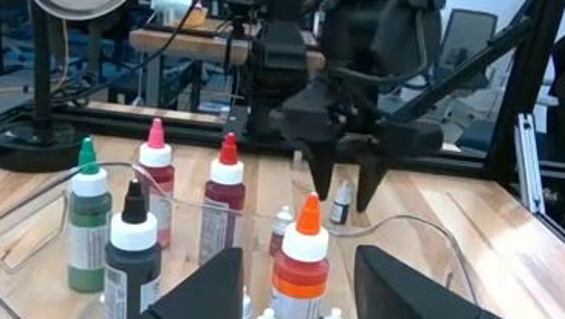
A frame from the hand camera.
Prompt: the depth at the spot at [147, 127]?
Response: 768 millimetres

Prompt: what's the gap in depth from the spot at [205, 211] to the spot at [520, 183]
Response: 330 millimetres

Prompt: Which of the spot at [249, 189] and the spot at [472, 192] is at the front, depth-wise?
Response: The spot at [249, 189]

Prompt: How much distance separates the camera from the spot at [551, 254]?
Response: 580 millimetres

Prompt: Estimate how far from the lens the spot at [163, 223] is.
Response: 457 millimetres

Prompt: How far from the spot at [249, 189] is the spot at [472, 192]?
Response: 339 millimetres

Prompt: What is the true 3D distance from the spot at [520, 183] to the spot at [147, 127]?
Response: 569 millimetres

